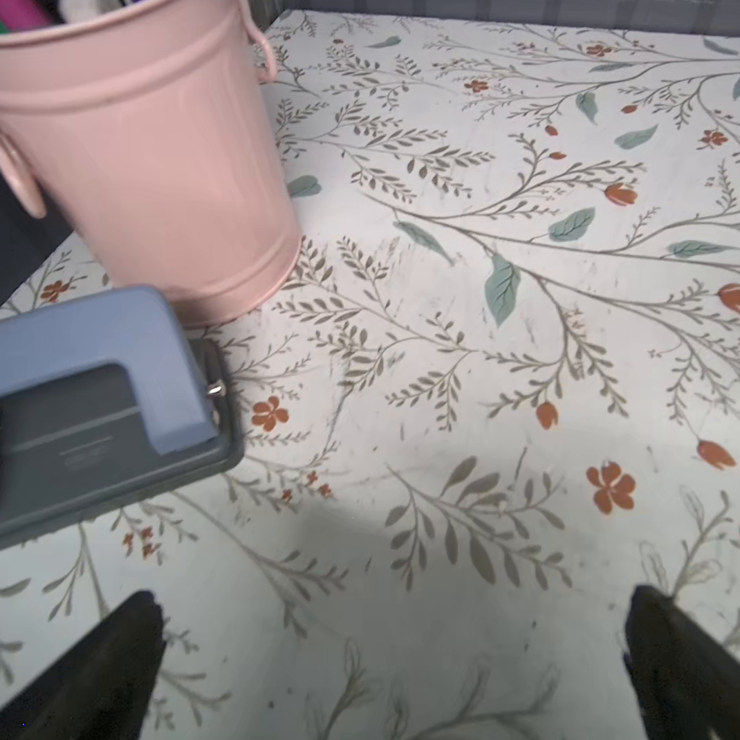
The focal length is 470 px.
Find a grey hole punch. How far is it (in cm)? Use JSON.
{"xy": [106, 420], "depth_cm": 17.2}
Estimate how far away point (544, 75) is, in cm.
30.6
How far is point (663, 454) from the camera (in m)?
0.162
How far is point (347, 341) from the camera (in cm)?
20.0
